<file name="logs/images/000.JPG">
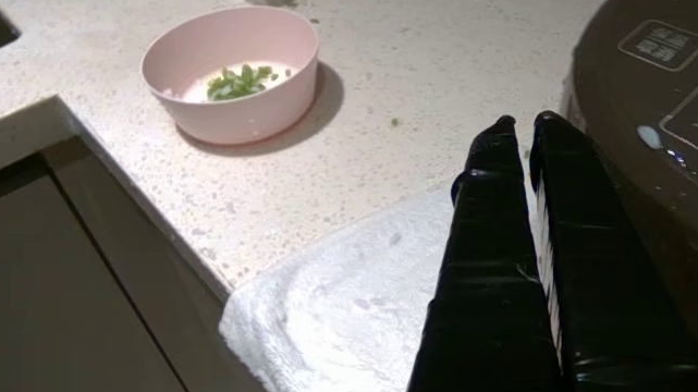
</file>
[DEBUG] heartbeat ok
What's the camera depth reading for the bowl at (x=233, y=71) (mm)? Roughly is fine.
About 558mm.
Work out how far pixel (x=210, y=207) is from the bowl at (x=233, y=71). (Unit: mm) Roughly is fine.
About 139mm apart.
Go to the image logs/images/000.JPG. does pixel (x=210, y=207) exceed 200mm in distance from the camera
Yep
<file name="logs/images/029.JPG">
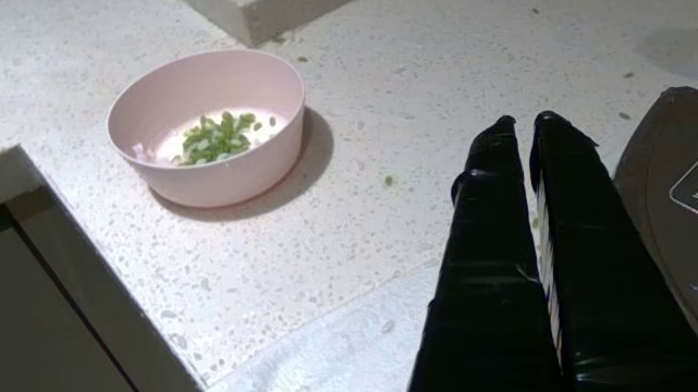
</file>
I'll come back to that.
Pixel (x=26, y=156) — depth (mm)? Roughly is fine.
Depth: 525mm.
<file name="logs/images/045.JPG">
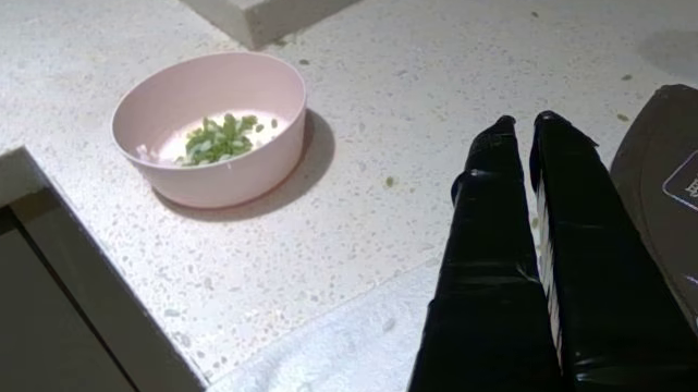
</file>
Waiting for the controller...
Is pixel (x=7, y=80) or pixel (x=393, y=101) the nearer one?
Pixel (x=393, y=101).
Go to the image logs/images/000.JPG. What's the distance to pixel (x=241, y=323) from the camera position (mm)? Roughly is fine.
Roughly 396mm from the viewpoint.
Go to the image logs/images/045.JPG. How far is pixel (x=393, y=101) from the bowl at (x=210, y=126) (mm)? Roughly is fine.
They're about 129mm apart.
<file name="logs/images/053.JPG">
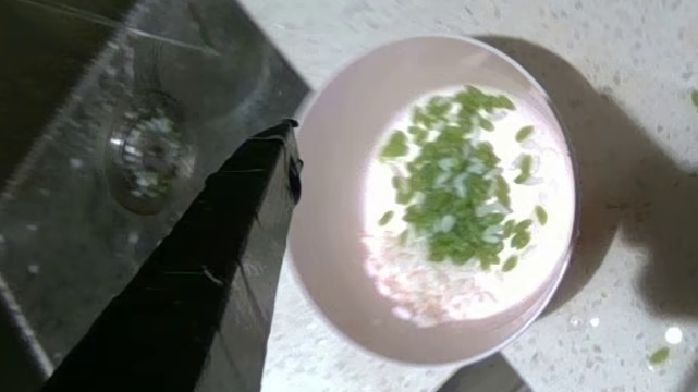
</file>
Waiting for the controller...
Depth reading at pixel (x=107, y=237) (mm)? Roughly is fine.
About 718mm.
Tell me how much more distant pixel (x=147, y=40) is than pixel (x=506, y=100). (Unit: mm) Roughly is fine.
385mm.
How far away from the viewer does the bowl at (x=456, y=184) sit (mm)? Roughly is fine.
293mm or so.
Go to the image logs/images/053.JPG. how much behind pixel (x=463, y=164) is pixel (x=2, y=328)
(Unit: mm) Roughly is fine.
It's 488mm deeper.
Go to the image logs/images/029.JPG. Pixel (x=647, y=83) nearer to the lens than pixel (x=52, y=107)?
Yep
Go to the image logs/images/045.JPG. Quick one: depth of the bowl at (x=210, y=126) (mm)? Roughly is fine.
Around 513mm.
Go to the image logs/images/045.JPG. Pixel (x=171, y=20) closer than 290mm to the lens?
Nope
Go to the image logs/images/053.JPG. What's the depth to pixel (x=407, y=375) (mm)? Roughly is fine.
Around 305mm.
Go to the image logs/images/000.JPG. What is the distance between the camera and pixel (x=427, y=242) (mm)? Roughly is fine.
The depth is 406mm.
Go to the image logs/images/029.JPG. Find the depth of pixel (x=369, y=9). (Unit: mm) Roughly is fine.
Roughly 599mm.
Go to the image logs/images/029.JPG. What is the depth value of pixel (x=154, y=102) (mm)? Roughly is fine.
Maybe 496mm.
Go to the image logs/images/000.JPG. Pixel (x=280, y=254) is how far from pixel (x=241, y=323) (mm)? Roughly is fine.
Best guess: 50mm.
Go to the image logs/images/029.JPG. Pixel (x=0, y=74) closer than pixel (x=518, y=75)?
Nope
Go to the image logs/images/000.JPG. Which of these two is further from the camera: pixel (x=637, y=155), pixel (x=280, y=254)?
Pixel (x=280, y=254) sits farther back.
